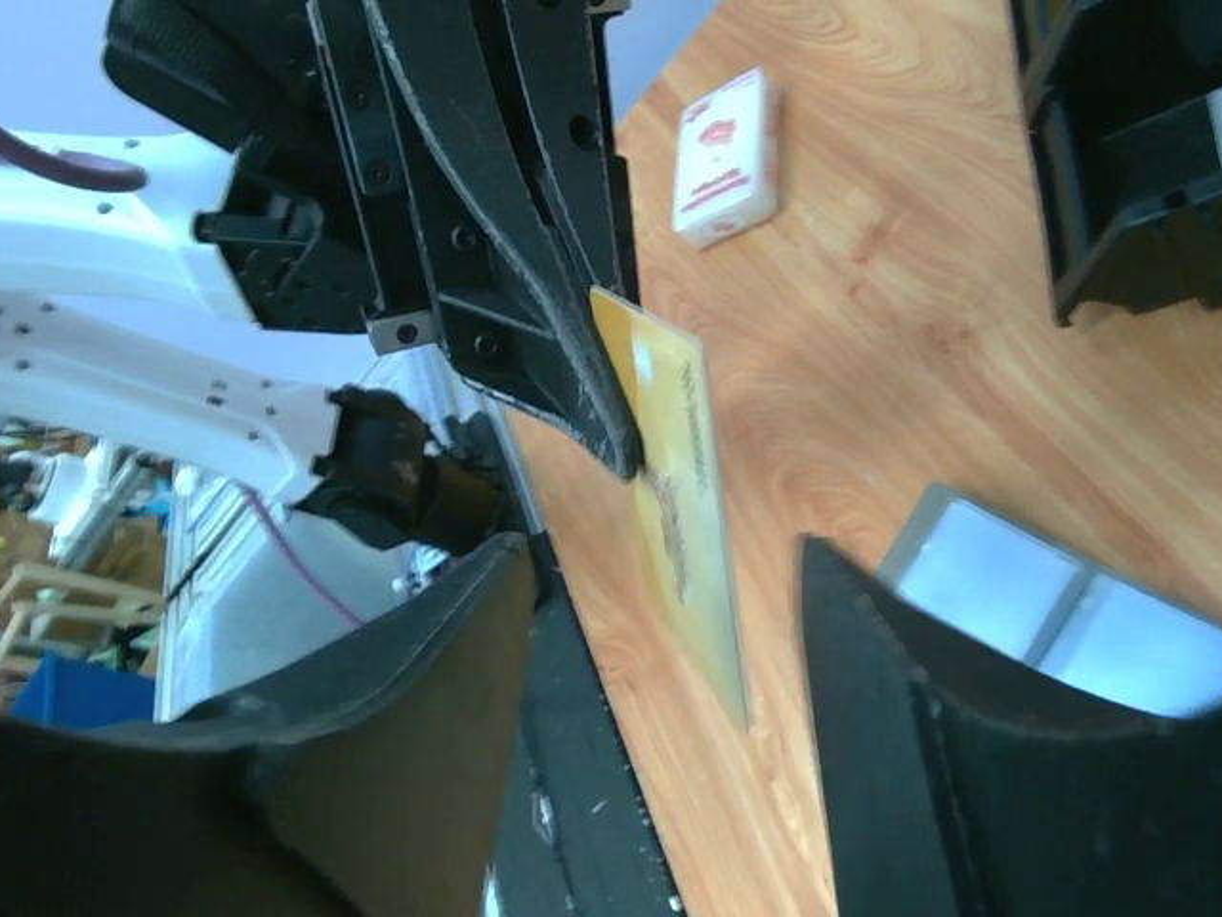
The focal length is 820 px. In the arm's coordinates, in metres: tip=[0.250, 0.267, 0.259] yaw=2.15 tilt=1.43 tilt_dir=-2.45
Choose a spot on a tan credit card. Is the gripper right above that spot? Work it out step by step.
Tan credit card: pixel (657, 354)
Where the gripper would land: (697, 582)
Gap right in the image ~ 0.014 m, after correcting for the viewing angle (in raw pixels, the point is left of the landing spot)
Gap up in the image ~ 0.033 m
Image right, in the arm's axes = (cos(yaw), sin(yaw)) = (cos(2.15), sin(2.15)) = (-0.547, 0.837)
Image up, in the arm's axes = (-sin(yaw), cos(yaw)) = (-0.837, -0.547)
Move = gap right * image right + gap up * image up = 0.014 * (-0.547, 0.837) + 0.033 * (-0.837, -0.547) = (-0.035, -0.006) m
Goal = tip + move = (0.250, 0.267) + (-0.035, -0.006) = (0.215, 0.261) m
Distance to move = sqrt((-0.035)**2 + (-0.006)**2) = 0.036 m
Lined up (within 0.02 m)? 0.036 >= 0.02, so no
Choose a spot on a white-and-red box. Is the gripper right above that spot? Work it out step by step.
White-and-red box: pixel (724, 199)
Where the gripper would land: (697, 582)
Gap right in the image ~ -0.117 m, after correcting for the viewing angle (in raw pixels, the point is right of the landing spot)
Gap up in the image ~ 0.340 m
Image right, in the arm's axes = (cos(yaw), sin(yaw)) = (cos(2.15), sin(2.15)) = (-0.547, 0.837)
Image up, in the arm's axes = (-sin(yaw), cos(yaw)) = (-0.837, -0.547)
Move = gap right * image right + gap up * image up = -0.117 * (-0.547, 0.837) + 0.340 * (-0.837, -0.547) = (-0.221, -0.284) m
Goal = tip + move = (0.250, 0.267) + (-0.221, -0.284) = (0.029, -0.017) m
Distance to move = sqrt((-0.221)**2 + (-0.284)**2) = 0.360 m
Lined up (within 0.02 m)? 0.360 >= 0.02, so no
